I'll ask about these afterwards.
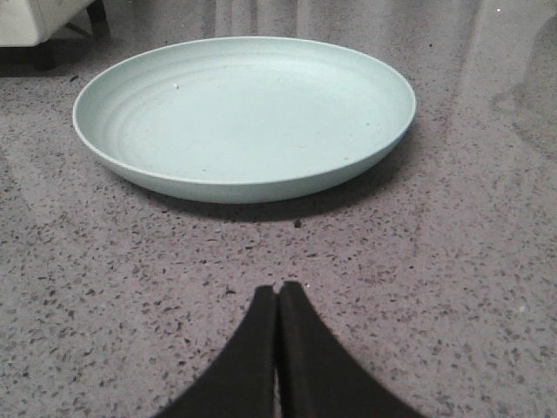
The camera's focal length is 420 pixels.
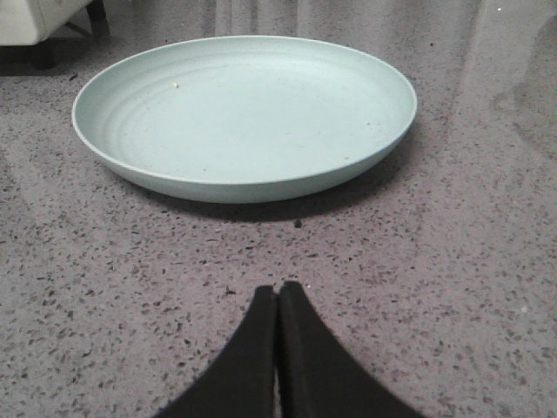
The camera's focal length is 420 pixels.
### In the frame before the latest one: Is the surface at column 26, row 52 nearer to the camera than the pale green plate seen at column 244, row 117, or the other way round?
the pale green plate seen at column 244, row 117

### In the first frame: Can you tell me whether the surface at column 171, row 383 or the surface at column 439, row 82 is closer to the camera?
the surface at column 171, row 383

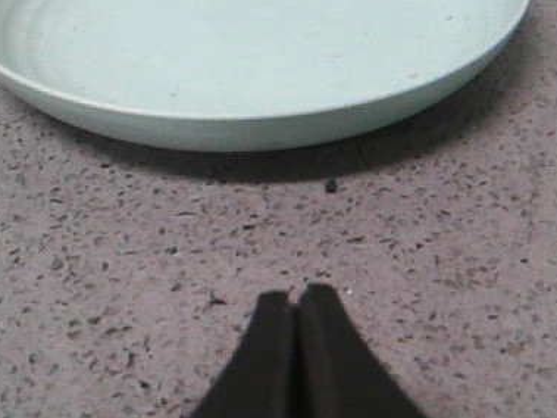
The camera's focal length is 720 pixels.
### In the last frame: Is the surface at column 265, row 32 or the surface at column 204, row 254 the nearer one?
the surface at column 204, row 254

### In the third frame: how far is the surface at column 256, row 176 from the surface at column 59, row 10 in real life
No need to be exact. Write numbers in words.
one hundred twenty-three millimetres

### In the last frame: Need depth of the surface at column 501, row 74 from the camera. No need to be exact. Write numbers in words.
two hundred forty-three millimetres

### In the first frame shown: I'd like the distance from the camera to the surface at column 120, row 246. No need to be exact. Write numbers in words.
one hundred ninety-two millimetres

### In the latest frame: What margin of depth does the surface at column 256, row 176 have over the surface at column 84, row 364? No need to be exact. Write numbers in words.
forty-four millimetres

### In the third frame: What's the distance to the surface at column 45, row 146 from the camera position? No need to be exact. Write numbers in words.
two hundred nineteen millimetres

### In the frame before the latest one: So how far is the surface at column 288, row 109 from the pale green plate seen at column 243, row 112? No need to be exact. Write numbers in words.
thirty-one millimetres

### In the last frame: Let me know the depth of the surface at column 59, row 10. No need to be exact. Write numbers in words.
two hundred seventy-four millimetres

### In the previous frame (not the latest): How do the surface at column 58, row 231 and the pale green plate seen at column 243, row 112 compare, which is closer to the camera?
the surface at column 58, row 231

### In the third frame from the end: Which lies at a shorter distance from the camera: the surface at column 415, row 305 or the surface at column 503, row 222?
the surface at column 415, row 305

